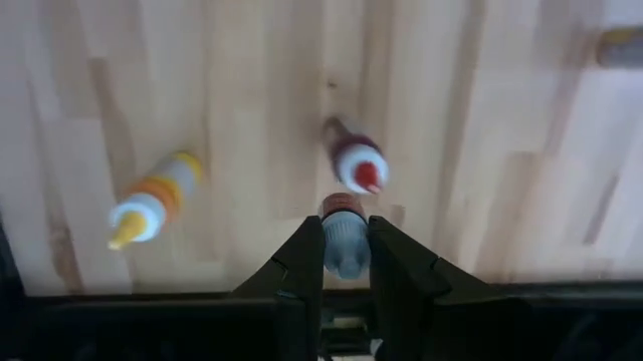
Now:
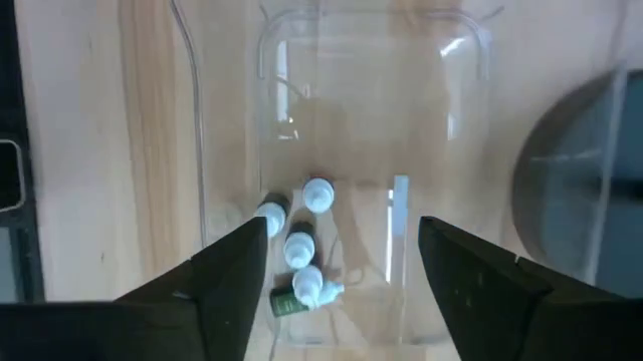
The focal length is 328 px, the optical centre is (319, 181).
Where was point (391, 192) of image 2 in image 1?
out of view
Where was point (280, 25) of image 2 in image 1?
out of view
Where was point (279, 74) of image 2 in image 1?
out of view
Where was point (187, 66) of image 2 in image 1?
out of view
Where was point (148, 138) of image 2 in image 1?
out of view
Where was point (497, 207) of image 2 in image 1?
out of view
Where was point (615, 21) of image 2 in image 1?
out of view
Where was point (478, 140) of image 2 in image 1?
out of view
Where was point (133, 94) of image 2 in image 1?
out of view
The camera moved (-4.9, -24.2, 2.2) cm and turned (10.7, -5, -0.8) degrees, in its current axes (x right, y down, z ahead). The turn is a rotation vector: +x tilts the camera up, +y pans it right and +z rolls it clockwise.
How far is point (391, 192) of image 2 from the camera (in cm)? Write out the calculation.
Match in image 1: out of view, so can't triangulate
Depth ≈ 21.7 cm
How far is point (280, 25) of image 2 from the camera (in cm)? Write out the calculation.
Match in image 1: out of view, so can't triangulate
Depth ≈ 19.8 cm
